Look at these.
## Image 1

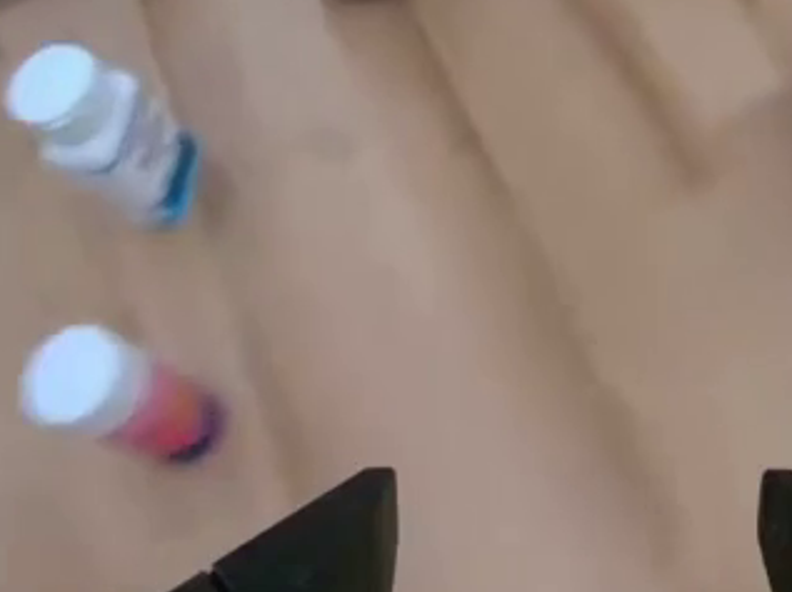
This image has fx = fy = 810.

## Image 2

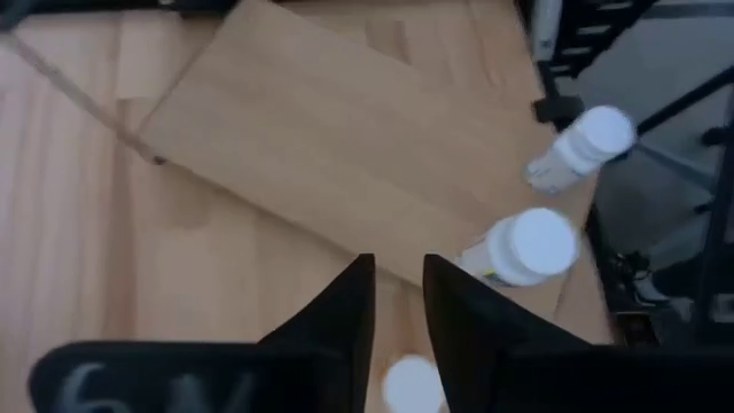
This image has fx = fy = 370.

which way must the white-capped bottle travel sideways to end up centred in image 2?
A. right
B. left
B.
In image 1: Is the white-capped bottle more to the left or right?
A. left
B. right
A.
